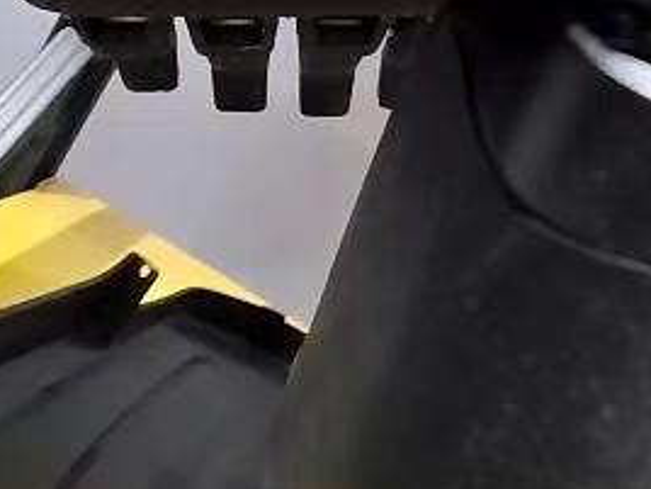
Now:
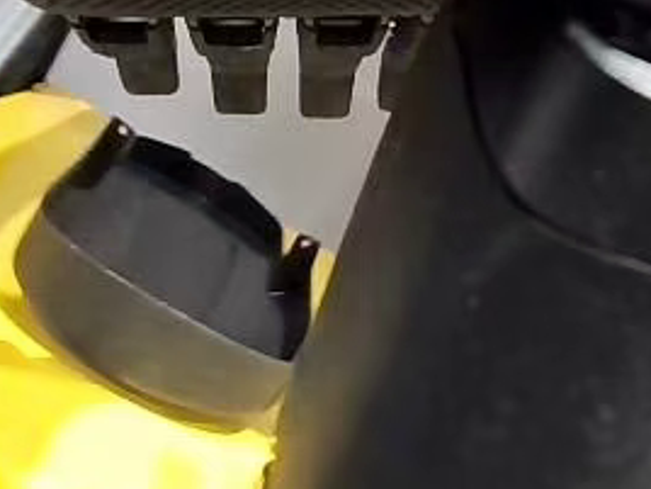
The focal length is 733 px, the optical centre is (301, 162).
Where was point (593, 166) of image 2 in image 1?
on the gripper
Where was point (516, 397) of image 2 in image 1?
on the gripper
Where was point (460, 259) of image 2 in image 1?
on the gripper
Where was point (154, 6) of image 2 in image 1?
on the gripper
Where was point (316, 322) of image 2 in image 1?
on the gripper
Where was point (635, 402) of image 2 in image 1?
on the gripper
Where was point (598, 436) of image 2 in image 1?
on the gripper
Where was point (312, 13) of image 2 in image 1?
on the gripper
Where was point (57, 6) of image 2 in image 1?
on the gripper
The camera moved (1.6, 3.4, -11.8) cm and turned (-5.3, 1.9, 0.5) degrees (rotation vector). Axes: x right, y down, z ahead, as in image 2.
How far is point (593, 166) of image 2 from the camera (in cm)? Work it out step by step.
Same point in image 1: it moves with the camera, so can't triangulate
Estimated depth ≈ 5.5 cm
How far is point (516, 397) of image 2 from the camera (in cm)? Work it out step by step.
Same point in image 1: it moves with the camera, so can't triangulate
Estimated depth ≈ 6.2 cm
